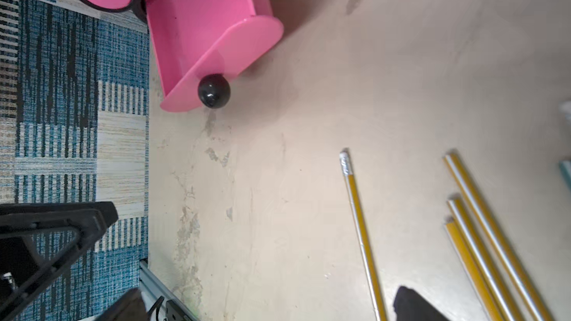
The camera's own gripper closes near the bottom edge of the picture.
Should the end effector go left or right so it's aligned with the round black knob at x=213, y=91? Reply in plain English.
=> For alignment with the round black knob at x=213, y=91, the direction of travel is left.
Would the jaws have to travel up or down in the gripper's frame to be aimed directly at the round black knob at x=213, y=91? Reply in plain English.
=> In gripper coordinates, pointing straight at the round black knob at x=213, y=91 requires the gripper to move up.
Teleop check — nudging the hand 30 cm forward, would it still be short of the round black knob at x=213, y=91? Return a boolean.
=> False
